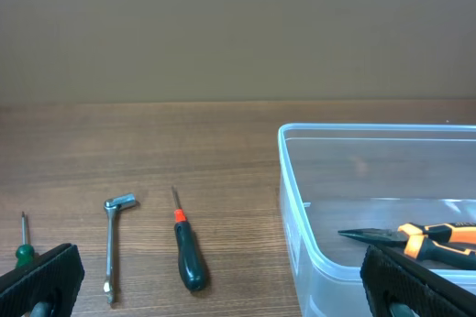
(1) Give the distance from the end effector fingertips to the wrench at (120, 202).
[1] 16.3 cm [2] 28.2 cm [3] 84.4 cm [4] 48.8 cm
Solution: 2
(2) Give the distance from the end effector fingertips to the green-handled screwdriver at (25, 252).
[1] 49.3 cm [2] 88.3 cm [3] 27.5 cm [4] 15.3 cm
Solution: 3
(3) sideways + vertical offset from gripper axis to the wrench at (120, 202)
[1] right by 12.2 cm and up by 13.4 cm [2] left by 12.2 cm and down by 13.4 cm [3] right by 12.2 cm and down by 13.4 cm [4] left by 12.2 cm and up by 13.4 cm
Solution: 2
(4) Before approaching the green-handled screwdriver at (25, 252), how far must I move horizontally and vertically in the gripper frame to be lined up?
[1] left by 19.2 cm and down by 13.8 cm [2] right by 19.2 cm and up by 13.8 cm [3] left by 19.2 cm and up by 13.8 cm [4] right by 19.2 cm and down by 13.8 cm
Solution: 1
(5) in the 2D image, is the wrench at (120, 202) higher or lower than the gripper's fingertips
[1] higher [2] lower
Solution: 1
